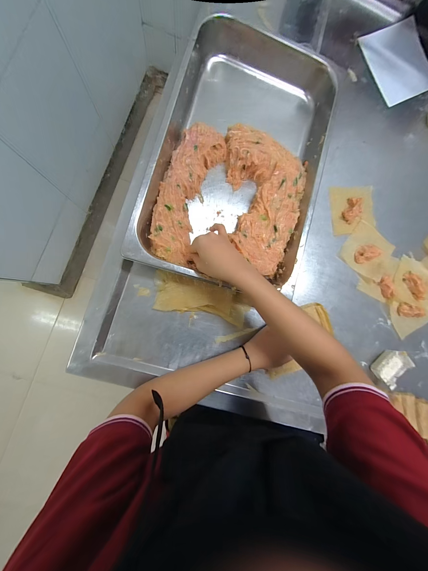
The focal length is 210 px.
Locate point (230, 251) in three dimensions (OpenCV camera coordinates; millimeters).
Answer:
(25, -52, 314)

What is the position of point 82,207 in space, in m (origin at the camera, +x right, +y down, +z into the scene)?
(-0.667, -0.396, 1.048)

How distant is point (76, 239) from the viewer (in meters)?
1.091

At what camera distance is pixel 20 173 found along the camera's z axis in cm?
69.5

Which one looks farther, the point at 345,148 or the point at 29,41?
the point at 29,41

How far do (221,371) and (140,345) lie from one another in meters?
0.167

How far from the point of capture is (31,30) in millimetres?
572

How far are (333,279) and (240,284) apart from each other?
0.295 meters

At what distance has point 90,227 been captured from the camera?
1156 mm

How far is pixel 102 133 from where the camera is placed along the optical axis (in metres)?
1.005

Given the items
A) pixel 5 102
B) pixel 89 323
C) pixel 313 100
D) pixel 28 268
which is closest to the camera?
pixel 89 323

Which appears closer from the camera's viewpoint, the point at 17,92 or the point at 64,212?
the point at 17,92

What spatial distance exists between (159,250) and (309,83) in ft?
1.640

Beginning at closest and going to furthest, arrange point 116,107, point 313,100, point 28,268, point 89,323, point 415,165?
point 89,323
point 313,100
point 415,165
point 28,268
point 116,107

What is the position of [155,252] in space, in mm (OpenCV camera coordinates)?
(-112, -64, 394)

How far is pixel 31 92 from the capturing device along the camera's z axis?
63.0cm

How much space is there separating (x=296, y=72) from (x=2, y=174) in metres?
0.868

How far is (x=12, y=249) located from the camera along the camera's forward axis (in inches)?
30.82

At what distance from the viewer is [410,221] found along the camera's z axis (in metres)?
0.522

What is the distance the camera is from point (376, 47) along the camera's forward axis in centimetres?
52.1

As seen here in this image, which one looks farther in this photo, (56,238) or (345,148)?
(56,238)

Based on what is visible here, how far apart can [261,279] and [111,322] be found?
29.8cm

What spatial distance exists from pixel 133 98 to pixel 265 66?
3.445ft
